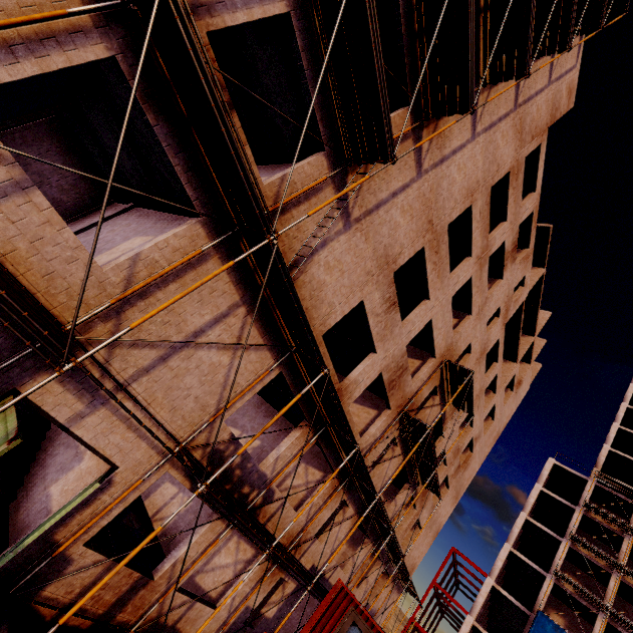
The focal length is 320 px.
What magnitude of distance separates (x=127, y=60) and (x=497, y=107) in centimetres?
1480

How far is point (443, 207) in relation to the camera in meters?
13.5

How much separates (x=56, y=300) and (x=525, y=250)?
25.8 m

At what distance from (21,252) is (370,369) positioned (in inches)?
444

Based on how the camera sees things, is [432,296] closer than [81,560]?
No

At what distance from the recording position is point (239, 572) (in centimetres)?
1267

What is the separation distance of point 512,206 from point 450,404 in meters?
12.6

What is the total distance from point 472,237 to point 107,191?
16.0m

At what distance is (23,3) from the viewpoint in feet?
15.0

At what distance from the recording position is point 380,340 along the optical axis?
13.3 metres

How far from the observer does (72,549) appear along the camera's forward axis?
7367 mm

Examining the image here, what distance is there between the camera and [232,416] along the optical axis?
19.0 metres

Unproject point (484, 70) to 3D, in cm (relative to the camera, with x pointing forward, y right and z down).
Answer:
(1209, 636, -931)

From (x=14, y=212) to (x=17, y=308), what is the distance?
6.80 feet

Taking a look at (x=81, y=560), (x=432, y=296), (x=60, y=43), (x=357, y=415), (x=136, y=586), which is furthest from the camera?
(x=357, y=415)

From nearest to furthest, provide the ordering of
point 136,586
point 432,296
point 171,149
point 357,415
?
point 171,149, point 136,586, point 432,296, point 357,415

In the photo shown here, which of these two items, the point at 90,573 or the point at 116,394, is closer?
the point at 116,394

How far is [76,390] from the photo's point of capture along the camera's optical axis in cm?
647

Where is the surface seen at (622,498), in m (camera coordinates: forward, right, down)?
(34.85, 33.26, 19.69)

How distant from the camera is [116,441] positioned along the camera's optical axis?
7.31m

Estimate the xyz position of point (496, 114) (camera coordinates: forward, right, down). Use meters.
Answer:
(14.10, 7.95, -8.91)

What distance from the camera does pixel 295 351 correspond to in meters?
9.69
